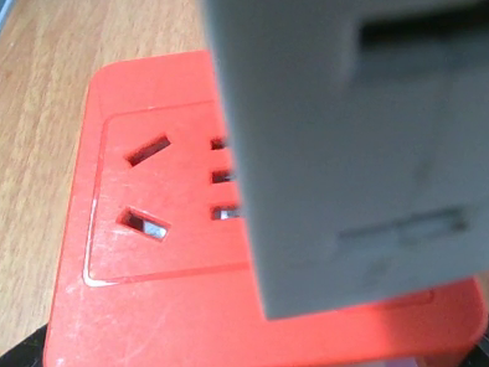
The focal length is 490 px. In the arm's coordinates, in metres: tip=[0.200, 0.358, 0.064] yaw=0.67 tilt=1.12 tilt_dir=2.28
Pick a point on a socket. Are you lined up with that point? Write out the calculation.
Socket: at (175, 275)
Going straight down, the gripper lands at: (273, 320)
Gap right in the picture ~ -0.010 m
Gap up in the picture ~ -0.006 m (measured parallel to the ground, though from here the point appears above the landing spot)
Picture right, in the arm's axes = (cos(yaw), sin(yaw)) = (cos(0.67), sin(0.67)) = (0.784, 0.621)
Picture up, in the arm's axes = (-sin(yaw), cos(yaw)) = (-0.621, 0.784)
Move = gap right * picture right + gap up * picture up = -0.010 * (0.784, 0.621) + (-0.006) * (-0.621, 0.784) = (-0.004, -0.011) m
Target = tip + move = (0.200, 0.358) + (-0.004, -0.011) = (0.196, 0.347) m
Distance to move = sqrt((-0.004)**2 + (-0.011)**2) = 0.012 m
Lined up (within 0.02 m)? 0.012 < 0.02, so yes
